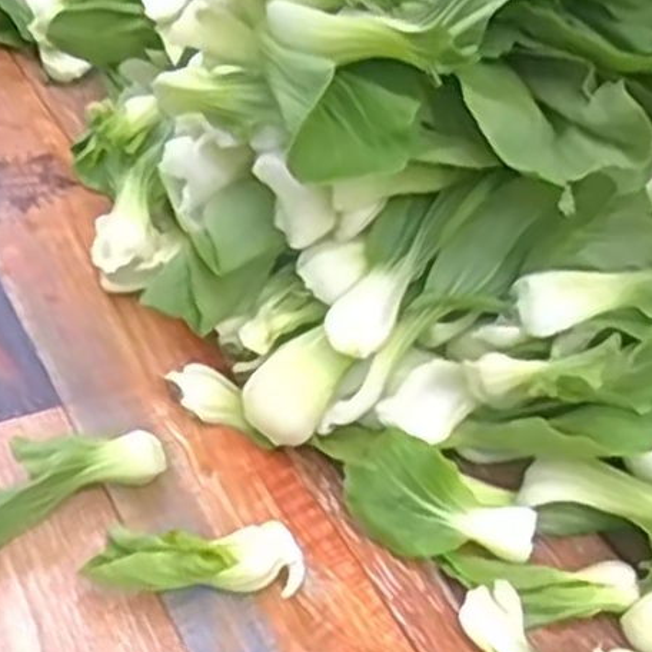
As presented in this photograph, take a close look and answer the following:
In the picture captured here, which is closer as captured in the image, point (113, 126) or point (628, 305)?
point (628, 305)

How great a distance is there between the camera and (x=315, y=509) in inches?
16.66

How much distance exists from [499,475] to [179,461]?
0.136 m

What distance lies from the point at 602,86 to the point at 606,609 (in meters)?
0.197

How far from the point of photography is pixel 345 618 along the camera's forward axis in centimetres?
38.6

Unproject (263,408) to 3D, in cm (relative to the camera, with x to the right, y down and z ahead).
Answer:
(-2.6, 3.4, 43.0)

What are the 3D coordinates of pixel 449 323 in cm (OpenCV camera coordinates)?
(5.2, -0.1, 43.6)

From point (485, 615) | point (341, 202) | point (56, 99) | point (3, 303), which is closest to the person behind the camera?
point (485, 615)

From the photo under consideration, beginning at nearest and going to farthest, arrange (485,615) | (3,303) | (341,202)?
(485,615) → (341,202) → (3,303)

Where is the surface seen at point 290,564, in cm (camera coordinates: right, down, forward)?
(-1.3, 9.0, 38.9)

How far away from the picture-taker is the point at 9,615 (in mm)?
368

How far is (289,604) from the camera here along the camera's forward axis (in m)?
0.387

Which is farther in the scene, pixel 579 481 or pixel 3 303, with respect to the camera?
pixel 3 303

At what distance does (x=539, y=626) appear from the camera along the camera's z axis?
391 millimetres

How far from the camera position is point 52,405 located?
17.66 inches

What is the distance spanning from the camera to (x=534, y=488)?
1.384 ft

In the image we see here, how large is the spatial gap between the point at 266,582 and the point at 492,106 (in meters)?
0.197

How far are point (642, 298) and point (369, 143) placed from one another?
12.4 centimetres

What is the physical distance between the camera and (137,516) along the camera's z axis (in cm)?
41.0

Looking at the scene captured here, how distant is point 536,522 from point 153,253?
0.219 metres

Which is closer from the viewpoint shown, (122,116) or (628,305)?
(628,305)

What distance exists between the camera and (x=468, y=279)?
44.1 centimetres

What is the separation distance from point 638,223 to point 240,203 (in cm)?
18.0
